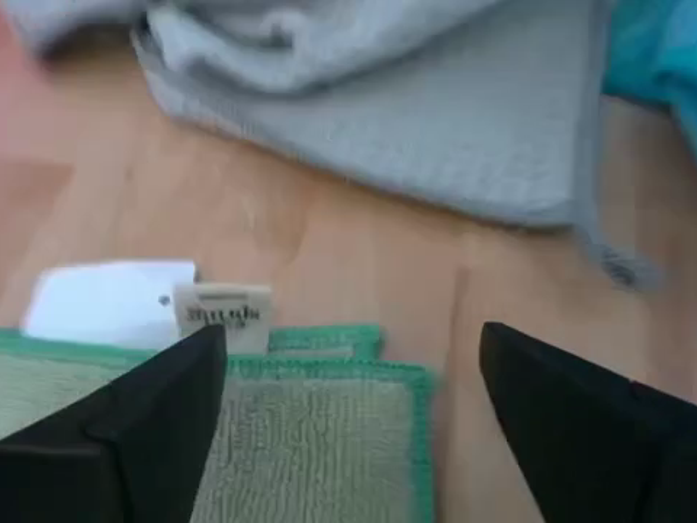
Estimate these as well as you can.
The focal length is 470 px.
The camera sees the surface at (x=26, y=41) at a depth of 18.5 cm.
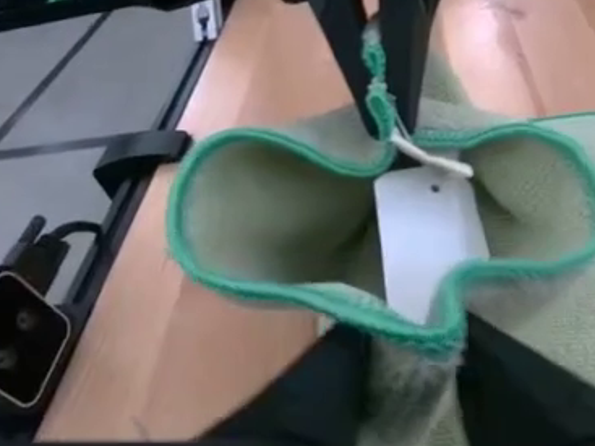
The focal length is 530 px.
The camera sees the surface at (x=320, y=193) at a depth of 15.9 cm.
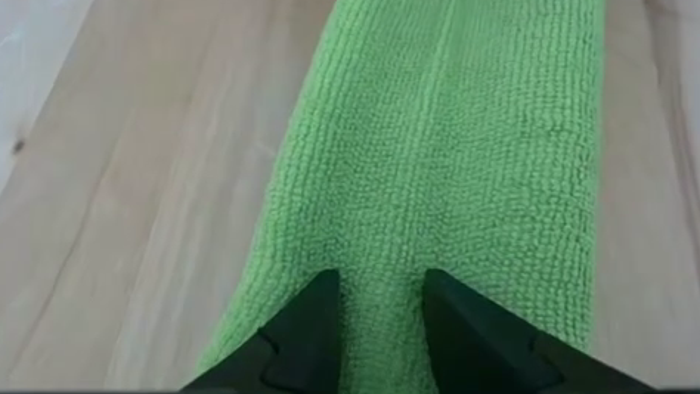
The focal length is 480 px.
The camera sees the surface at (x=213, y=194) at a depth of 12.0 cm.
